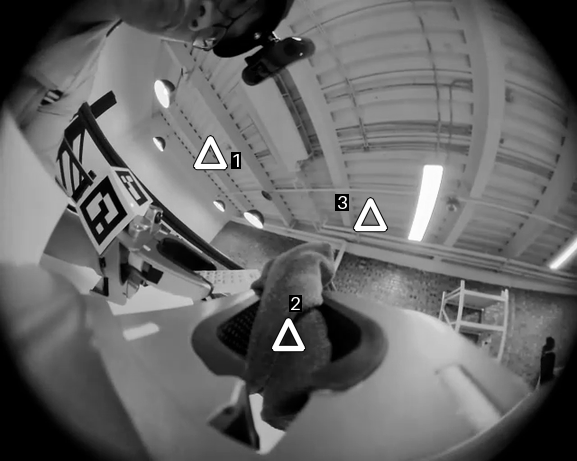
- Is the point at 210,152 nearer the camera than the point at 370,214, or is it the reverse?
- The point at 370,214 is closer to the camera.
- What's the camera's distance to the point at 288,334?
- Depth: 0.2 feet.
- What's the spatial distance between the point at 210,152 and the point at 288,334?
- About 16.5 feet, straight-line.
